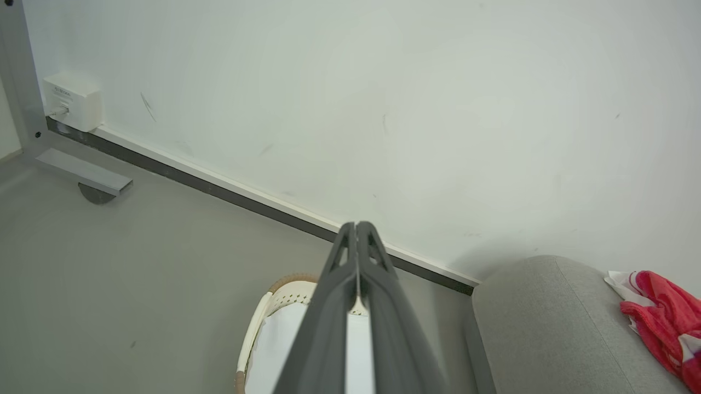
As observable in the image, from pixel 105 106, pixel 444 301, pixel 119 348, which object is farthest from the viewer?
pixel 444 301

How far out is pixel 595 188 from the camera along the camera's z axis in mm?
605

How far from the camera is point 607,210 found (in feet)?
2.091

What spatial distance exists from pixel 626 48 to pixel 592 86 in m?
0.073

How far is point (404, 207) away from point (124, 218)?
0.629 metres

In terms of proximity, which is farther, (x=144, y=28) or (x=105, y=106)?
(x=105, y=106)

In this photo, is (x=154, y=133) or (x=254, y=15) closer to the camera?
(x=254, y=15)

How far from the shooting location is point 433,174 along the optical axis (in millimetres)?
617

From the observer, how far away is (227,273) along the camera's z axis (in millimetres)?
565

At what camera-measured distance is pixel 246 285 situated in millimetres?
566

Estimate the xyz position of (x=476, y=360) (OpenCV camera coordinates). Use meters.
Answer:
(0.295, 0.358, 0.613)

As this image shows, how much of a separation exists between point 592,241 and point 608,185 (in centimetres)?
18.7

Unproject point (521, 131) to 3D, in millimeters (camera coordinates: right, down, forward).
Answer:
(351, -158, 541)

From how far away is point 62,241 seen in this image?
461 mm

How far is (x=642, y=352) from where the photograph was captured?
1.335 feet

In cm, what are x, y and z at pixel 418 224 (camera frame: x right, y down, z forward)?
(18.0, 4.2, 70.9)

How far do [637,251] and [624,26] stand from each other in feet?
2.038

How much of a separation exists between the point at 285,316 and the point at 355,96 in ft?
1.437

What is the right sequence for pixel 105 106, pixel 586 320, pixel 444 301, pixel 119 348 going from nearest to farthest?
pixel 119 348 → pixel 586 320 → pixel 105 106 → pixel 444 301

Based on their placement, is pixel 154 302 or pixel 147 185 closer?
pixel 154 302

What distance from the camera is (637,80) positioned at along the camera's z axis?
1.516 ft

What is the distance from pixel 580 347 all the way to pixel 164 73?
0.922 metres

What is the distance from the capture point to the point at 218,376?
430 millimetres
